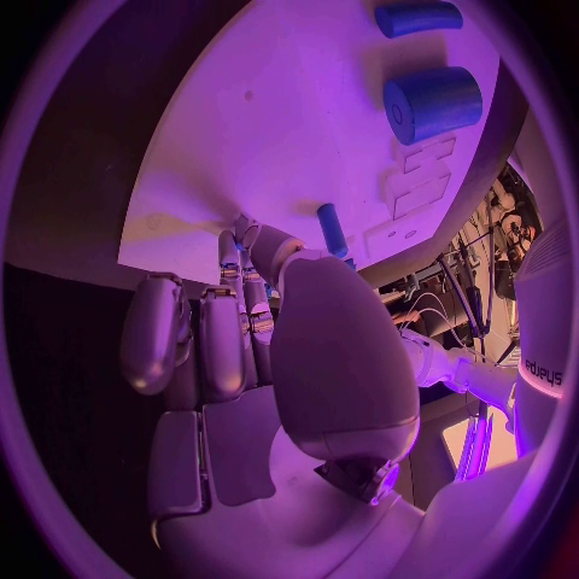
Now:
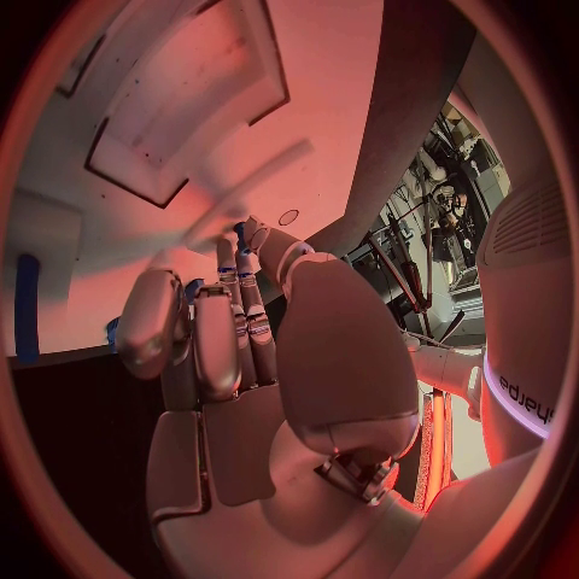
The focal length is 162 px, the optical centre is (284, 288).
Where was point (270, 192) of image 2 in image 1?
[411, 220]
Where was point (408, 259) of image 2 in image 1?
[473, 285]
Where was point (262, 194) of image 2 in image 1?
[408, 220]
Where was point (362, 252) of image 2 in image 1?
[430, 273]
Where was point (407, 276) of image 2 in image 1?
[470, 301]
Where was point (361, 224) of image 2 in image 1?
[438, 246]
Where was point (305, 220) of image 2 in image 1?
[413, 237]
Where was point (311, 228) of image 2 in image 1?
[412, 242]
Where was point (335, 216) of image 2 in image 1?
[427, 237]
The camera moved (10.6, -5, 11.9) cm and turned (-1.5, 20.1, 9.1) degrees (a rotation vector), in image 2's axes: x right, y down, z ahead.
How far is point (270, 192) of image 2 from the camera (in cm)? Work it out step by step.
In image 1: (411, 220)
Lens distortion: too large to triangulate
Depth by eye: about 11.4 cm
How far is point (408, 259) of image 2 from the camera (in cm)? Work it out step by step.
In image 1: (473, 285)
Lens distortion: too large to triangulate
Depth by eye: about 58.8 cm
